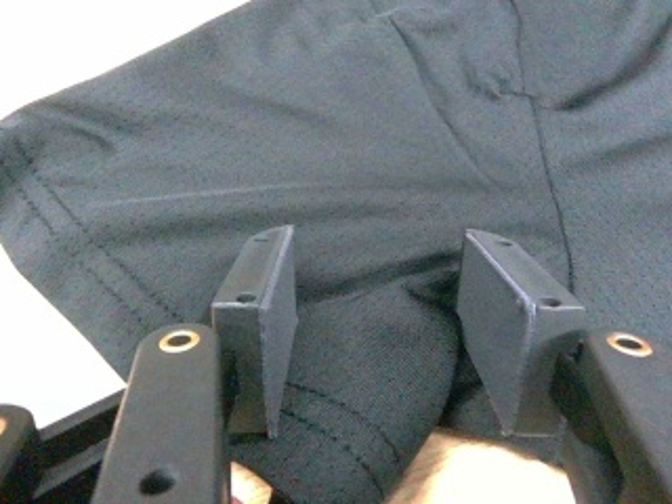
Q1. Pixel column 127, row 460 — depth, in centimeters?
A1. 4.9cm.

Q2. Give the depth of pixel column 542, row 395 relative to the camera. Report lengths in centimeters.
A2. 7.8cm.

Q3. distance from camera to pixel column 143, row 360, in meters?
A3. 0.066m.

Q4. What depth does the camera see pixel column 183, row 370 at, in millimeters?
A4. 64mm.

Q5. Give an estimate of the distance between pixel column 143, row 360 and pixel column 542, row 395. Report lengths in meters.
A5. 0.065m.

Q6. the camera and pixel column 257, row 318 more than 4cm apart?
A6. Yes.

